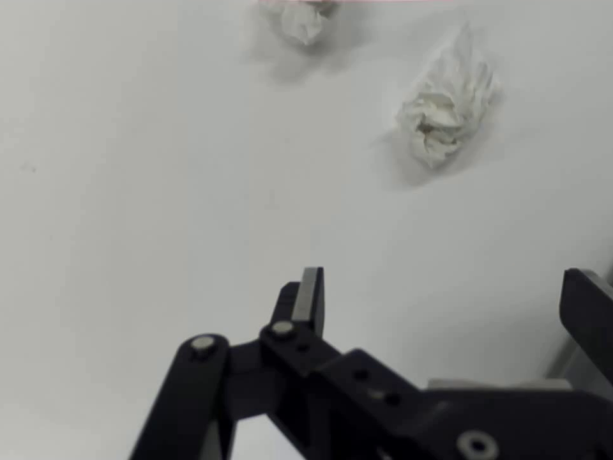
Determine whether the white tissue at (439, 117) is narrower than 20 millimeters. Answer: No.
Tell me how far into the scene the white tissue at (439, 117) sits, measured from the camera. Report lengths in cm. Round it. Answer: Estimated at 23 centimeters.
